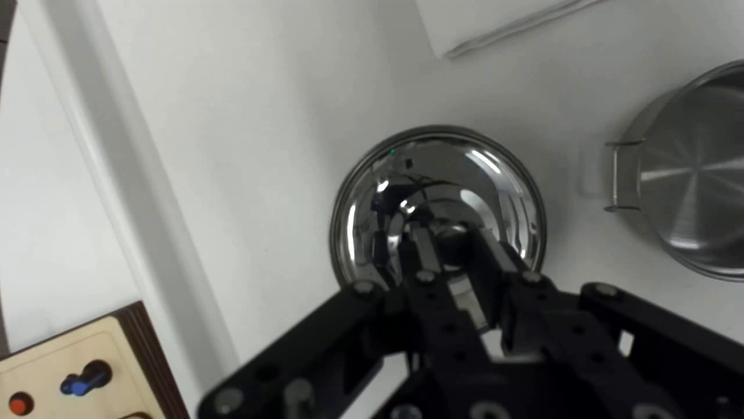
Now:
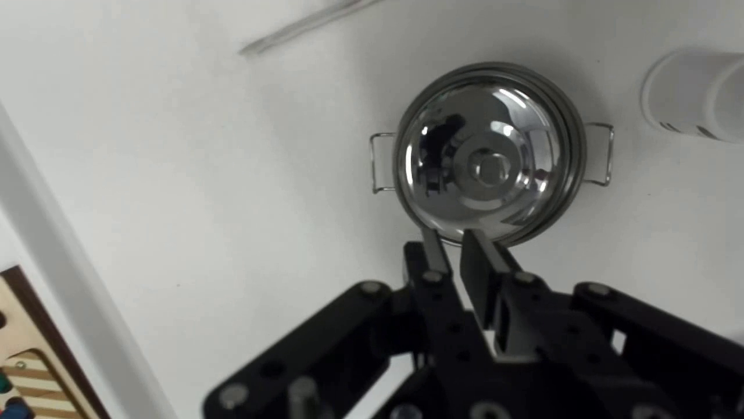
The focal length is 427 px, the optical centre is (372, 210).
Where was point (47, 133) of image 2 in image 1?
[194, 152]
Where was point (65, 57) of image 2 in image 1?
[231, 69]
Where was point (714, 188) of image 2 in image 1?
out of view
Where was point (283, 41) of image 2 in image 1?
[483, 49]
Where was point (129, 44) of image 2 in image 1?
[306, 54]
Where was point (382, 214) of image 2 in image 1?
[581, 245]
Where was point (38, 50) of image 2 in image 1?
[201, 61]
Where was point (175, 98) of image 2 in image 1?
[350, 112]
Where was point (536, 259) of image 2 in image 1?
out of view
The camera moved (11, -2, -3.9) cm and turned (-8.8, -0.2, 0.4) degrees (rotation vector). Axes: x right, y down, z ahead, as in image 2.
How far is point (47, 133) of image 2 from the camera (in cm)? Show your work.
Same point in image 1: (194, 152)
Lens distortion: small
With the camera's turn undone = (194, 152) rotated by (8.8, 0.2, -0.4) degrees = (189, 85)
Shift in x = 189 - 47 = 142 px
Pixels from centre = 189 - 372 = -183 px
Depth = (focal length · move right - pixels from centre · move ahead) / shift = (427 · 11 - (-183) · (-3.9)) / 142 = (4697 - 713.7) / 142 = 3983.3 / 142 = 28.1 cm
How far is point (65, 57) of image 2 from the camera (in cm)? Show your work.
Same point in image 1: (231, 69)
Lens distortion: small
With the camera's turn undone = (231, 69) rotated by (8.8, 0.2, -0.4) degrees = (222, -7)
Shift in x = 222 - 65 = 157 px
Pixels from centre = 222 - 372 = -150 px
Depth = (focal length · move right - pixels from centre · move ahead) / shift = (427 · 11 - (-150) · (-3.9)) / 157 = (4697 - 585) / 157 = 4112 / 157 = 26.2 cm
